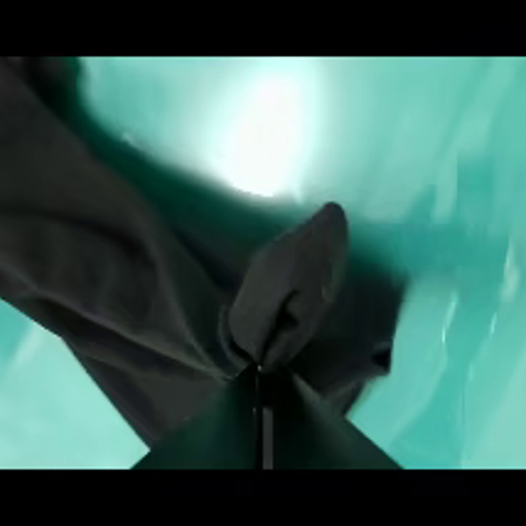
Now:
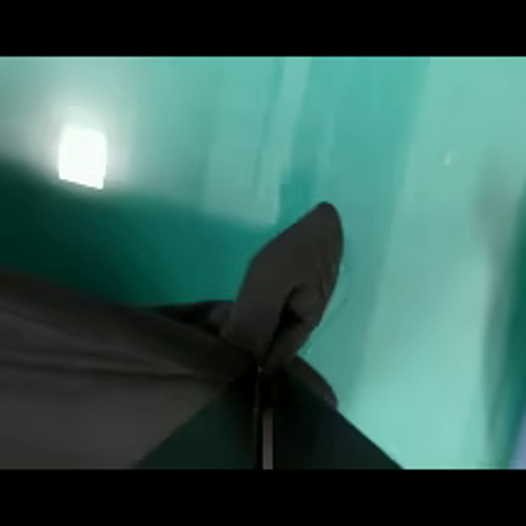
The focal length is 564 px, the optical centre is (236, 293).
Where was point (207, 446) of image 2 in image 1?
on the gripper
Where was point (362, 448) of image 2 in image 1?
on the gripper
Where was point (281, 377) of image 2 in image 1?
on the gripper
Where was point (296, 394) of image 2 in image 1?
on the gripper
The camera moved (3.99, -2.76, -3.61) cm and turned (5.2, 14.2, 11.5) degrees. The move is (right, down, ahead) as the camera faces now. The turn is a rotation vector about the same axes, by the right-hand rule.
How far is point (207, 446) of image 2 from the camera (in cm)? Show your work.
In image 1: it moves with the camera, so can't triangulate
Depth by eye ~ 11.2 cm
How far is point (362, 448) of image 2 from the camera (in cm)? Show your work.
In image 1: it moves with the camera, so can't triangulate
Depth by eye ~ 11.1 cm
